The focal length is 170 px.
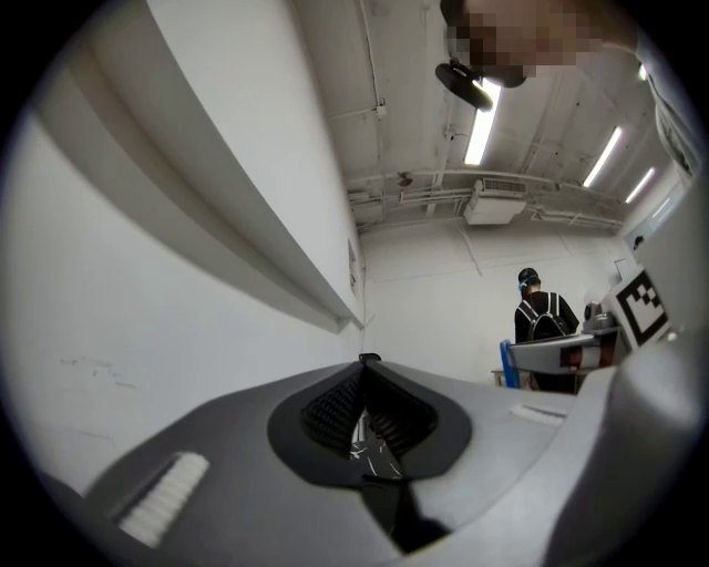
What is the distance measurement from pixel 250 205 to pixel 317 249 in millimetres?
350

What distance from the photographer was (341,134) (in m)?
1.32

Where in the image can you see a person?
(542, 321)

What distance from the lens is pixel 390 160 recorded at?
1762mm

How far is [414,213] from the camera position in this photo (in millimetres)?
2504

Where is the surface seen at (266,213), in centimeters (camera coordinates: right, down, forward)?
(-23.2, -17.7, 37.9)

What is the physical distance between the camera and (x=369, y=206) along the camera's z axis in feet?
7.04

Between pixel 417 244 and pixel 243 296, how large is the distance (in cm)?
238.6

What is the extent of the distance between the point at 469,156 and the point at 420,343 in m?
2.14

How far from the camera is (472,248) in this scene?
87.92 inches

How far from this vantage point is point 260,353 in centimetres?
48.2

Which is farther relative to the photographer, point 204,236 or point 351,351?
point 351,351

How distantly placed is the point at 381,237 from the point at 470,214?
54.98 inches

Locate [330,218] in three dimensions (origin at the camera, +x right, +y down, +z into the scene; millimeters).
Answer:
(-161, -386, 966)

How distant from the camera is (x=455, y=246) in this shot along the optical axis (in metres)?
2.28

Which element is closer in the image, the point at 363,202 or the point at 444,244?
the point at 363,202

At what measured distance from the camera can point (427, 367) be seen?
5.703 ft

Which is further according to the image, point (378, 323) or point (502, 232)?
point (502, 232)
